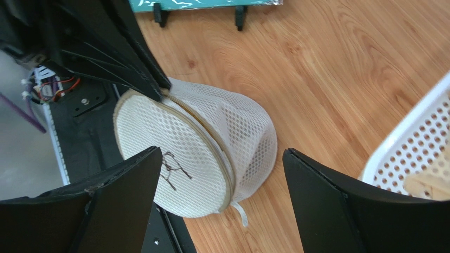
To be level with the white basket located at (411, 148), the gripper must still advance eighty-seven millimetres.
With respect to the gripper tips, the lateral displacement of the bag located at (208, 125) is eleven millimetres to the left.
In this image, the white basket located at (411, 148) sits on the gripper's right.
